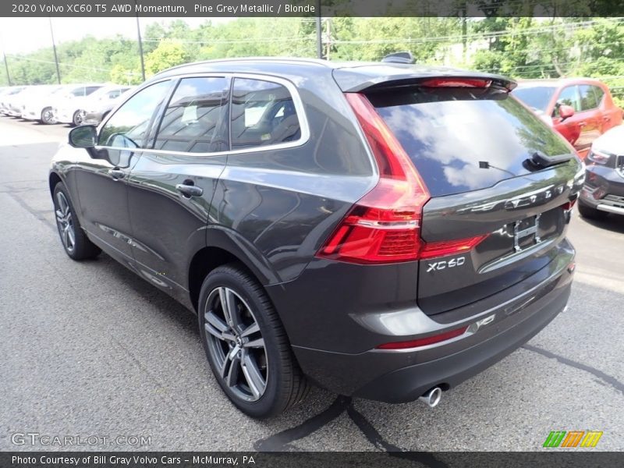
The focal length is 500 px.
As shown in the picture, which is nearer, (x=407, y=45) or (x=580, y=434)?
(x=580, y=434)

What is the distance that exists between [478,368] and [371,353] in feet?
1.73

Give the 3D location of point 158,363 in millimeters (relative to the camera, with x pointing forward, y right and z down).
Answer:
(3115, -953, 808)

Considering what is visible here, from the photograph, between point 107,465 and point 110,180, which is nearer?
point 107,465

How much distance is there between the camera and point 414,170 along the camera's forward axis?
2.01 m

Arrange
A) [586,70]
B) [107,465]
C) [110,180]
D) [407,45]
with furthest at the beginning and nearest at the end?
1. [407,45]
2. [586,70]
3. [110,180]
4. [107,465]

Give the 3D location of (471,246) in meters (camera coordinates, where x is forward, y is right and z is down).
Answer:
(2.09, 0.67, 0.05)

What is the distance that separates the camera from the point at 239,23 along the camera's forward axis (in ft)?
239

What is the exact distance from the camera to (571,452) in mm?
2346

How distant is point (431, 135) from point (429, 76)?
32 cm

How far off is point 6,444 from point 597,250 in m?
5.22

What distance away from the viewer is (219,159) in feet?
8.73

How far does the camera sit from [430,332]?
199cm

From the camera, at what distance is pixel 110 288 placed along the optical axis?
4.25 m

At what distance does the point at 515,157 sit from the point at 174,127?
202 cm

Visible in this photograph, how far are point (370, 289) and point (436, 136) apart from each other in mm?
740

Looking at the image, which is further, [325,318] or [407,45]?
[407,45]

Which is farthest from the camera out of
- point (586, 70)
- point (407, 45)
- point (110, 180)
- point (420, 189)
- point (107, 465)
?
point (407, 45)

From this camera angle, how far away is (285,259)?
215cm

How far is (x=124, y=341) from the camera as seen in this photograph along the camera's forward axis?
11.1 feet

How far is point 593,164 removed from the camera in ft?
18.8

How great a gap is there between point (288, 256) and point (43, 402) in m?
1.70

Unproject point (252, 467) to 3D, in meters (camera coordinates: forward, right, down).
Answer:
(2.29, -0.27, 1.07)
